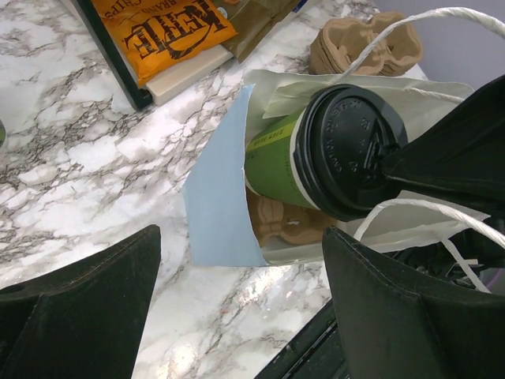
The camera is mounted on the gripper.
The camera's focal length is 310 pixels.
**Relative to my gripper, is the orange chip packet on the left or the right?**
left

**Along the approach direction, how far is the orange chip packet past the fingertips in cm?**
approximately 33.2 centimeters

